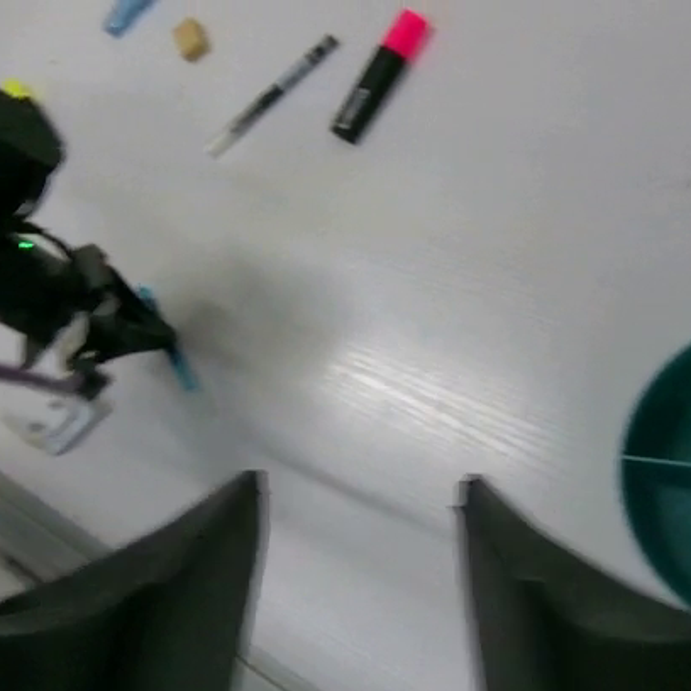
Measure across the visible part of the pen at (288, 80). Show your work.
True size ~ 14.0 cm
Edges: (210, 154), (334, 37)
Size in pixels = sqrt((334 - 210)**2 + (154 - 37)**2) = 170 px
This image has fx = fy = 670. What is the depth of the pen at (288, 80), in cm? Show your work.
Depth = focal length * true size / size in pixels = 670 * 14.0 / 170 = 55.2 cm
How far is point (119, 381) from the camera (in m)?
0.56
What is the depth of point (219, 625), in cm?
10.7
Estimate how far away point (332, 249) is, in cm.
50.2
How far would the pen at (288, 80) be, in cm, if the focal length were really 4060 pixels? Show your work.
Depth = focal length * true size / size in pixels = 4060 * 14.0 / 170 = 334.4 cm
